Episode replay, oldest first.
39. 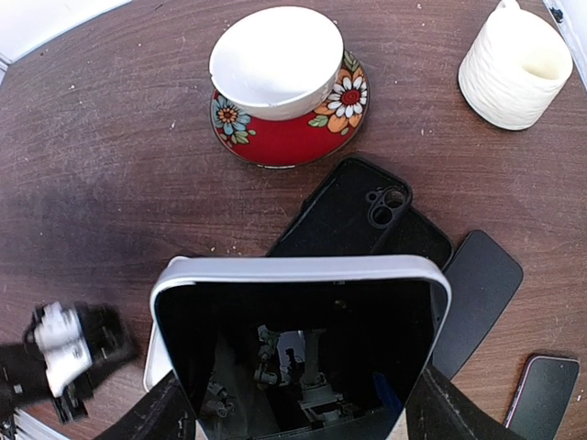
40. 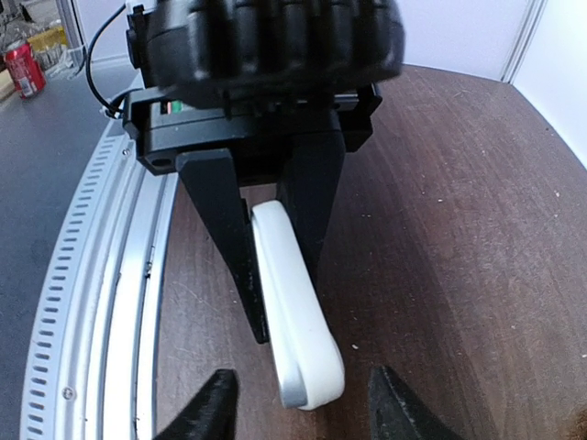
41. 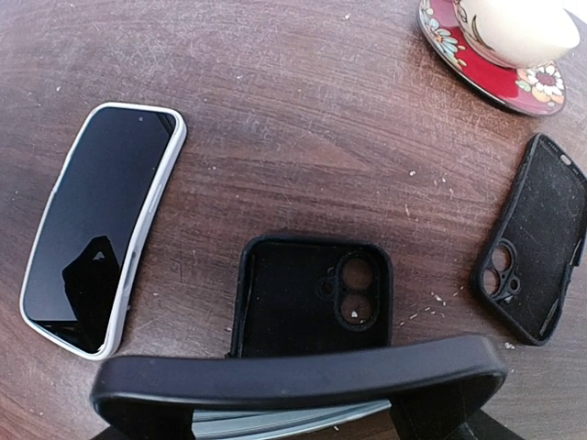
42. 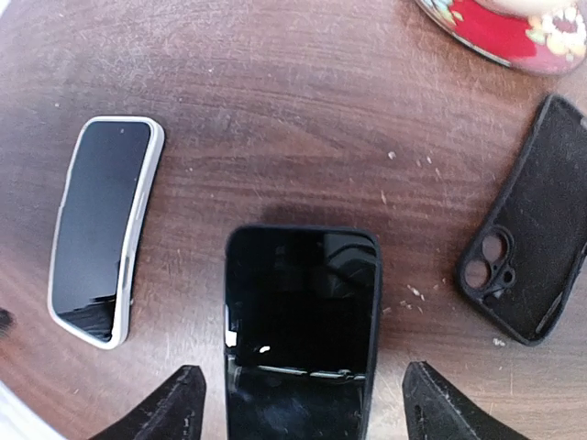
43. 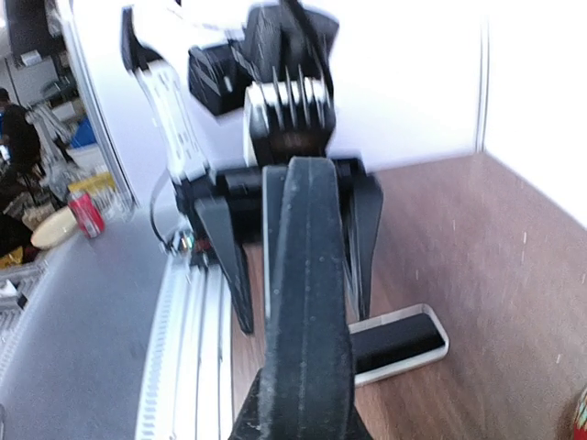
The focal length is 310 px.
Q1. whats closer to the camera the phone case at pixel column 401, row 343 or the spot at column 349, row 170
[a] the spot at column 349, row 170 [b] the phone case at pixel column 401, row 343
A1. [a]

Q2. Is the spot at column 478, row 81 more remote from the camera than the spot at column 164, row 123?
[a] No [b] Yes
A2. [b]

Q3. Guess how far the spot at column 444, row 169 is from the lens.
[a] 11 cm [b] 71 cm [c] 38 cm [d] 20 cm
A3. [b]

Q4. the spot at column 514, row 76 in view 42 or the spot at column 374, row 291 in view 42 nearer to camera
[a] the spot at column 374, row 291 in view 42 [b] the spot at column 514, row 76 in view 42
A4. [a]

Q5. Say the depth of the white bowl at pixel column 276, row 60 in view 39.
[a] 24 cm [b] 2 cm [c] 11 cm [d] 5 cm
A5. [a]

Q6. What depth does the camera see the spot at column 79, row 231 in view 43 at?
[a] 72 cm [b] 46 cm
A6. [a]

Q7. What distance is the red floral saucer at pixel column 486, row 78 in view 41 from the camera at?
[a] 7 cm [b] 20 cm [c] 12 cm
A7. [b]

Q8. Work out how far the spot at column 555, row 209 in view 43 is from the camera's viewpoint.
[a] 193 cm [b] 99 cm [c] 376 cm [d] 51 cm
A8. [d]

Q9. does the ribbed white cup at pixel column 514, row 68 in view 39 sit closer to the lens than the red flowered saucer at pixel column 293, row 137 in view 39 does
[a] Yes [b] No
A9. [a]

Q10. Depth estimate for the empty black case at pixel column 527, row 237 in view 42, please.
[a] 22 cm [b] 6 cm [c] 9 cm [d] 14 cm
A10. [d]

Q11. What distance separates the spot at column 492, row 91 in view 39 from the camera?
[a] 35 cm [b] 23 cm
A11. [b]

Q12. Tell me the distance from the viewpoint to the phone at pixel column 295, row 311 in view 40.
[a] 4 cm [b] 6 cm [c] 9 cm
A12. [c]

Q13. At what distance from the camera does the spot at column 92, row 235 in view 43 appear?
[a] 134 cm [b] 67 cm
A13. [b]

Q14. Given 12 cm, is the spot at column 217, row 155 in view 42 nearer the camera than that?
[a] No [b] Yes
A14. [a]

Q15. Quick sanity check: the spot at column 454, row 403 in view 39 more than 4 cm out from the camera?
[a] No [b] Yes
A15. [b]

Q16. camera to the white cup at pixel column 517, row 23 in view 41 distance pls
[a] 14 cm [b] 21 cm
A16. [a]

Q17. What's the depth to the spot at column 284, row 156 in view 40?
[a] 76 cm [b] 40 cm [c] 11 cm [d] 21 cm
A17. [c]

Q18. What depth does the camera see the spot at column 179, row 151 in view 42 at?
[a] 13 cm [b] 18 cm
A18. [b]

